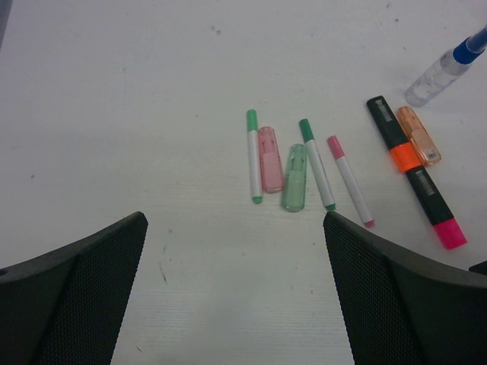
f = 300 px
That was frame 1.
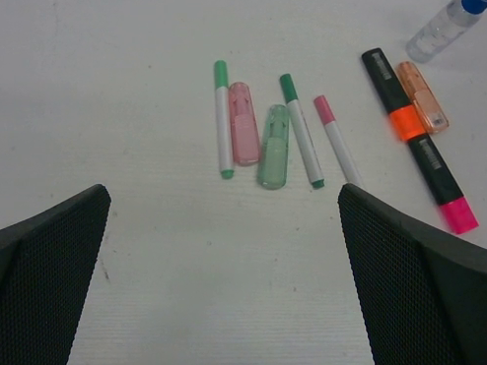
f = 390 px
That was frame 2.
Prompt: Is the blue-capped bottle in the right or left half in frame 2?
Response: right

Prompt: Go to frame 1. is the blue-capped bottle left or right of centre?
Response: right

